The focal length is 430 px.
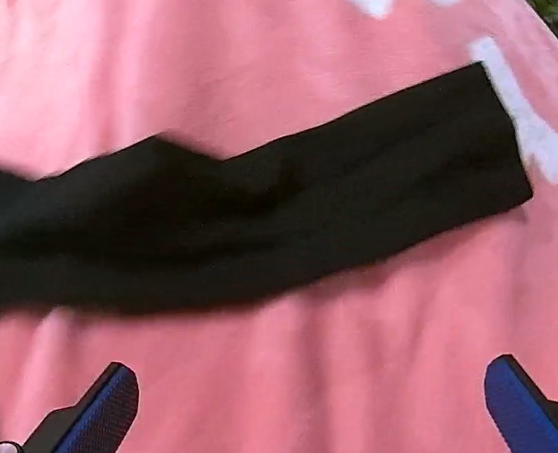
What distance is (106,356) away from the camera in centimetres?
21.2

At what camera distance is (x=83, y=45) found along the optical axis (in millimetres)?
339

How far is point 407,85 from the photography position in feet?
0.83

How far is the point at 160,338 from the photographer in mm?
219

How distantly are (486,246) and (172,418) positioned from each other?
202 mm

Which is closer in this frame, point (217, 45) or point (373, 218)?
point (373, 218)

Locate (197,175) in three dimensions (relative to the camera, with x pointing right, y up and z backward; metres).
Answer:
(-0.050, 0.031, -0.256)

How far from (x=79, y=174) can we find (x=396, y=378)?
8.85 inches

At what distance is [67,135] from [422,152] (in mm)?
286

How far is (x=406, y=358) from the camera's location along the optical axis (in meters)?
0.21

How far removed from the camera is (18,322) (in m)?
0.22

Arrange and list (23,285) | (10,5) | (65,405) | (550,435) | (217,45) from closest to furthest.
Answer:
(550,435), (65,405), (23,285), (217,45), (10,5)

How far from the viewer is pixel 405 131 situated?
0.24 metres

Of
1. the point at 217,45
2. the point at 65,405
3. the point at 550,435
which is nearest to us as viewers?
the point at 550,435

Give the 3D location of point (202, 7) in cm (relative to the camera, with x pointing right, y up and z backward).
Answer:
(-6.1, 16.9, -29.3)

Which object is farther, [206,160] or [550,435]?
[206,160]

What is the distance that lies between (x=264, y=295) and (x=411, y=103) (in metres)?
0.14

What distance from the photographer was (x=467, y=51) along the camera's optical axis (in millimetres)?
262

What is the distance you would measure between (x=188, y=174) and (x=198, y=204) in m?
0.02

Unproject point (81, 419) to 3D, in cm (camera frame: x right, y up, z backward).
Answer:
(-4.6, -4.4, -8.2)

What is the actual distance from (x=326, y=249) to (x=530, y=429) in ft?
0.56

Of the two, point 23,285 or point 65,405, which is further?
point 23,285

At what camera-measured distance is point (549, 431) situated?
0.07m
